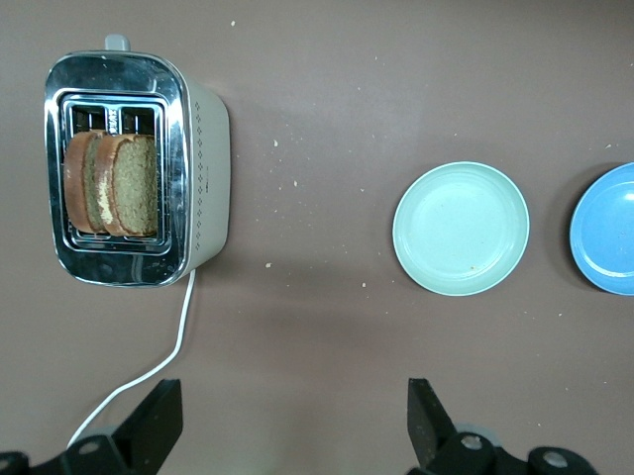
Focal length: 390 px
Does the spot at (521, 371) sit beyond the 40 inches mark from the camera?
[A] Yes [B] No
B
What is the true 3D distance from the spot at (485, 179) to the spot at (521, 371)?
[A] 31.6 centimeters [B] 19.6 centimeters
A
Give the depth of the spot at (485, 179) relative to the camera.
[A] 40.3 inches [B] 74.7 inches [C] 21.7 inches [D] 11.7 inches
C
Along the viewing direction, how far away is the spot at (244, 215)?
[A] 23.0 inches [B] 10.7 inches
A
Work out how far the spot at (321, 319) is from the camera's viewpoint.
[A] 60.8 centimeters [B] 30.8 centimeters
A
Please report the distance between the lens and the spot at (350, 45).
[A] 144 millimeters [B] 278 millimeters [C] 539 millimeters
C
